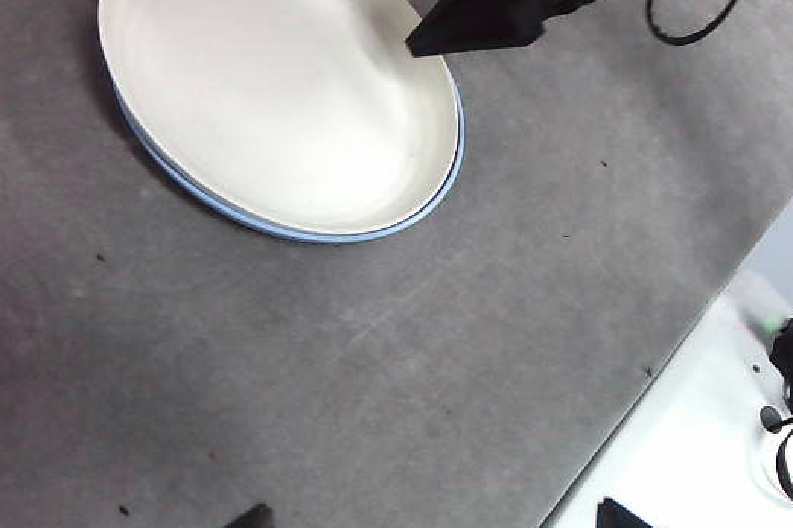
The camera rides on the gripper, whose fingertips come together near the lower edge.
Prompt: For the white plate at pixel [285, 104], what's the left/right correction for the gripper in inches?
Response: 3.5 in to the left, roughly.

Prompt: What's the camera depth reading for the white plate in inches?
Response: I'd estimate 15.9 in.

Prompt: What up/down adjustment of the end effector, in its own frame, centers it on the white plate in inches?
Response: Target offset 2.6 in up.

